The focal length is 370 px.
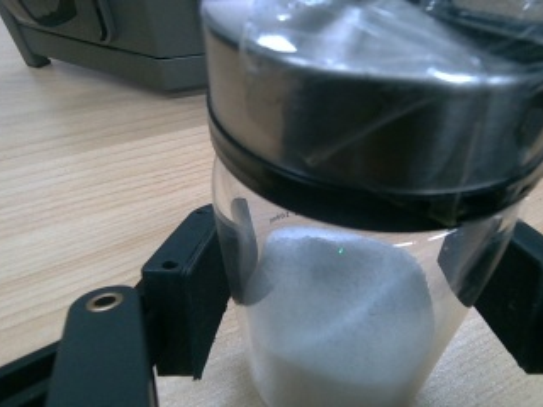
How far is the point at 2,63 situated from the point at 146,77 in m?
0.139

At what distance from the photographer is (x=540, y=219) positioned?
163 millimetres

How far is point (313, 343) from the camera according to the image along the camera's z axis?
2.55 inches

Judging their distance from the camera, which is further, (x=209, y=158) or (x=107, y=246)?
(x=209, y=158)

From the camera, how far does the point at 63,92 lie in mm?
261

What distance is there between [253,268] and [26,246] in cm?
14.1

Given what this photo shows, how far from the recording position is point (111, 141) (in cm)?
21.8

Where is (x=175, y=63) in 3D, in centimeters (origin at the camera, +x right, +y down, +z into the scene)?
(-5.6, -8.3, 22.5)

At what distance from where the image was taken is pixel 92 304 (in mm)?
65

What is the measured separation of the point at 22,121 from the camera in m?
0.235

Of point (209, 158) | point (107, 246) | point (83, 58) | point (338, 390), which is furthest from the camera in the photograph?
point (83, 58)

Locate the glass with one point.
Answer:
(347,331)

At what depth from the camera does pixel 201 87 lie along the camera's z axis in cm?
25.2

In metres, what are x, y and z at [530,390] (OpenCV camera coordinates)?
(0.083, 0.060, 0.109)

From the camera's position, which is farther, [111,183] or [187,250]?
[111,183]

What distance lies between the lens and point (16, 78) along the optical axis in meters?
0.276

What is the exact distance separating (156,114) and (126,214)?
8.7cm

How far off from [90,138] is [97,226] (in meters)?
0.074
